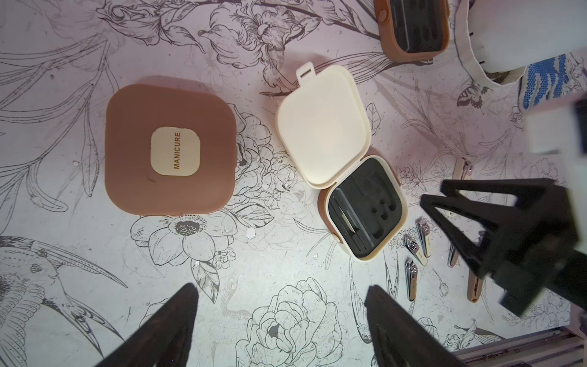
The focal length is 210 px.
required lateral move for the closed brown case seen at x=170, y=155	left
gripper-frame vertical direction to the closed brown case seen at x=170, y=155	up
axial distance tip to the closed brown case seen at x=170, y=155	11 centimetres
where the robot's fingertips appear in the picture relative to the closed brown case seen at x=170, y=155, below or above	below
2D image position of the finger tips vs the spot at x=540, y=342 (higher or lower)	higher
